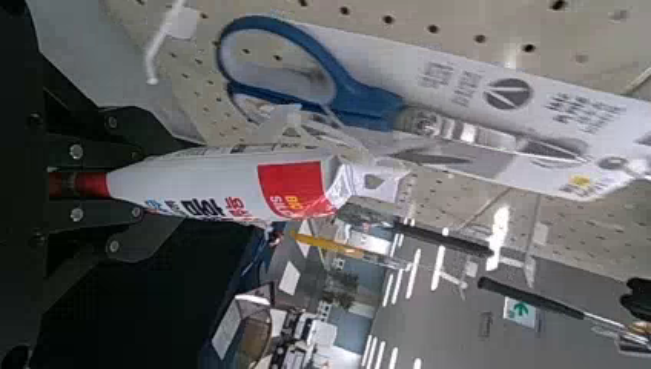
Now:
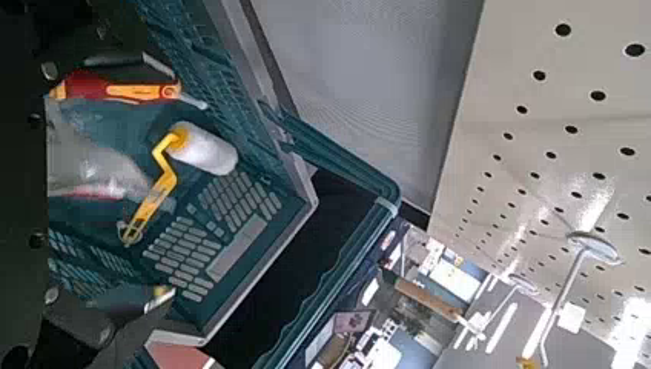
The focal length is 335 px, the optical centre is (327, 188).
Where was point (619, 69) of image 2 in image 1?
out of view
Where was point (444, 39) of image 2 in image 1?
out of view
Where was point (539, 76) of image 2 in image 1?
out of view
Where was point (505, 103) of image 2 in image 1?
[129, 0]
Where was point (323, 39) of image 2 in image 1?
out of view
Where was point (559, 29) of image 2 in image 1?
out of view
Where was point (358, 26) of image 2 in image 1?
out of view
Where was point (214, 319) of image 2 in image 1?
out of view
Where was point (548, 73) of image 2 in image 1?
out of view
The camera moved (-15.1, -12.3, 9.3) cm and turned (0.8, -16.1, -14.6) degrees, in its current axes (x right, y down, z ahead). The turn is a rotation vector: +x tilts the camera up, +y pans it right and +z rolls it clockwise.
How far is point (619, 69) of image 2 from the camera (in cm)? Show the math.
Same point in image 1: out of view, so can't triangulate
Estimated depth ≈ 15.2 cm
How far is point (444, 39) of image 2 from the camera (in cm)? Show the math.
Same point in image 1: out of view, so can't triangulate
Estimated depth ≈ 23.3 cm
